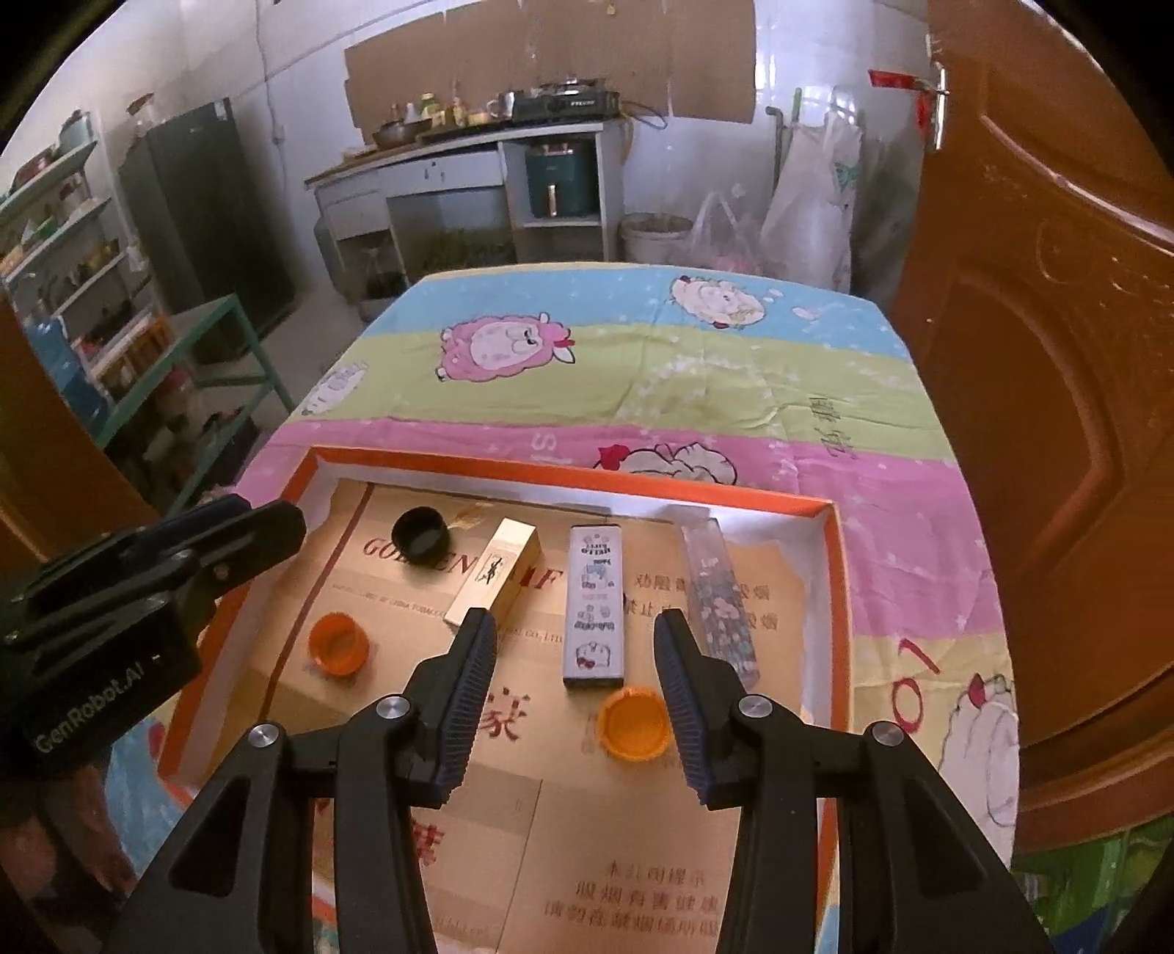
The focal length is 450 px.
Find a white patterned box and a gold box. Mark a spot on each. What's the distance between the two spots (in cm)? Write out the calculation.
White patterned box: pixel (595, 605), depth ≈ 19.1 cm
Gold box: pixel (495, 571), depth ≈ 19.9 cm
Gap across the image ≈ 4.6 cm
Depth gap = 19.9 - 19.1 = 0.8 cm
Straight-line distance = √(gap across the image² + depth gap²) = √(4.6² + 0.8²) = 4.7 cm
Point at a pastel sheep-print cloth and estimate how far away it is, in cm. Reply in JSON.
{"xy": [624, 353], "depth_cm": 32.9}
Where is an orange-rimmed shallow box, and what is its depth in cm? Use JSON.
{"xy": [573, 472], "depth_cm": 21.8}
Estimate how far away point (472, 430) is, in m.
0.289
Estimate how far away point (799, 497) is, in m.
0.194
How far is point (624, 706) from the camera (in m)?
0.167
